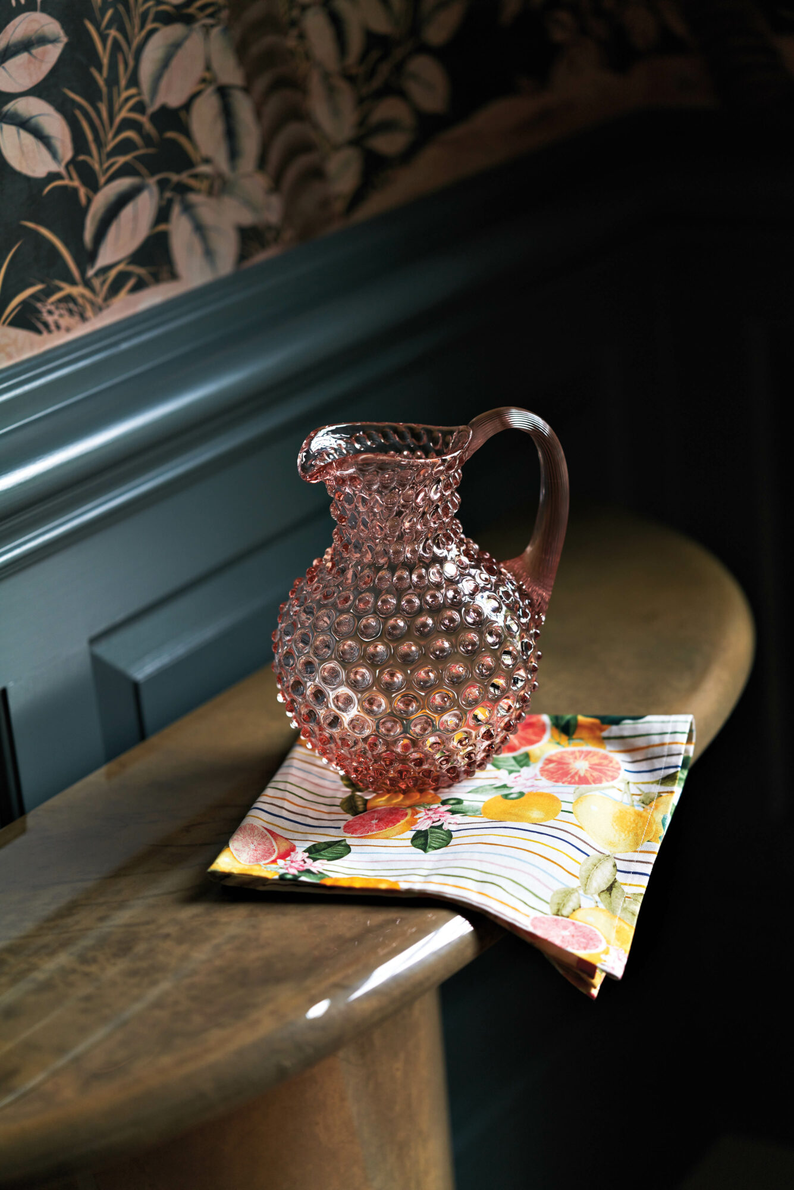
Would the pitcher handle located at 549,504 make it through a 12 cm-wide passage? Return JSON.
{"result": true}
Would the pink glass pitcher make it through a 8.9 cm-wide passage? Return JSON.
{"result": false}
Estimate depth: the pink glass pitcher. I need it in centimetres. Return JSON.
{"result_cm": 103.7}
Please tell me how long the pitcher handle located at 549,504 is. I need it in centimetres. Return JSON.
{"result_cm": 13.3}
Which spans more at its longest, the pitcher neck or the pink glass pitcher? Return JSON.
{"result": "pink glass pitcher"}
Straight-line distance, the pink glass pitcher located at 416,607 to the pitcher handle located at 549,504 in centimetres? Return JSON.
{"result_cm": 14.0}
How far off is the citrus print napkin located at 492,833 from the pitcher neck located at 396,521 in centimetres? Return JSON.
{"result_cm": 19.6}
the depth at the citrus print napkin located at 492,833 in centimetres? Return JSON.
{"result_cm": 104.3}
